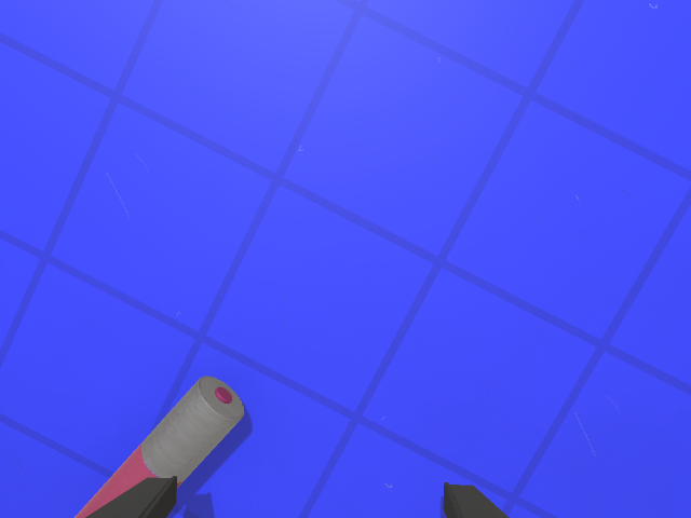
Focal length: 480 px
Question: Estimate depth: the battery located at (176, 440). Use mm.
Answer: 143 mm

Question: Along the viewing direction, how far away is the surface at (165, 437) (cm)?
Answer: 14.4 cm

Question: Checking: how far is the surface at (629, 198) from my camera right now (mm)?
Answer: 148 mm

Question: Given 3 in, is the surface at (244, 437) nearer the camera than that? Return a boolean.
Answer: False

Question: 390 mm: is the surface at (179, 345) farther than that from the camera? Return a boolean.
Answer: False

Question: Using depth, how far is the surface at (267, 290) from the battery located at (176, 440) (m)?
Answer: 0.052 m

